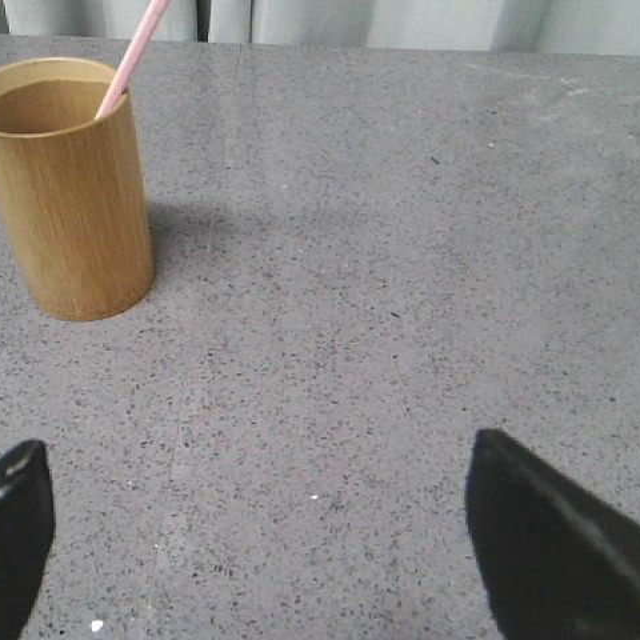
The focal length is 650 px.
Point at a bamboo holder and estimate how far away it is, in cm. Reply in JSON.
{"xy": [59, 167], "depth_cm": 31.2}
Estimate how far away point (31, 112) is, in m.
0.361
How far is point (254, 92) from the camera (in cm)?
58.7
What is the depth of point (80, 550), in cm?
30.1
